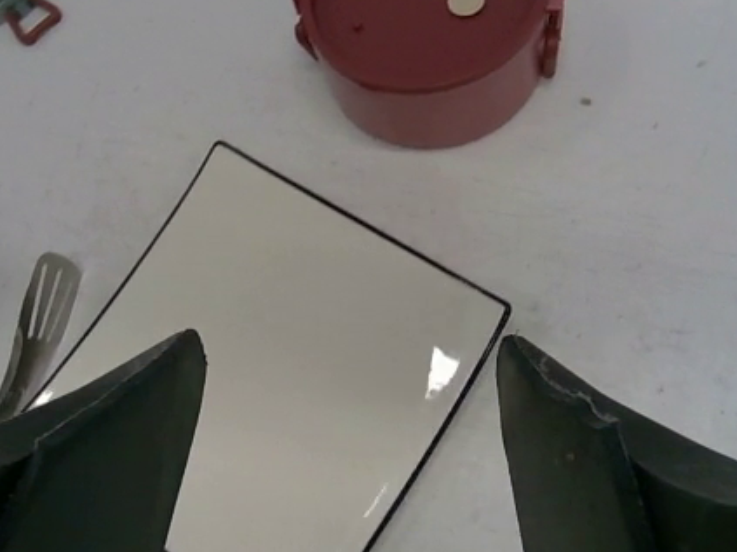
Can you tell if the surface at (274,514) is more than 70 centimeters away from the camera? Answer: Nope
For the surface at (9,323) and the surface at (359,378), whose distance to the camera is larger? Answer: The surface at (9,323)
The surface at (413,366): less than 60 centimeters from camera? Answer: Yep
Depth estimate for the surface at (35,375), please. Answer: Roughly 42.5 centimeters
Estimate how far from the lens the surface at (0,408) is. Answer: Roughly 40.7 centimeters
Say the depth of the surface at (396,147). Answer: Roughly 43.8 centimeters
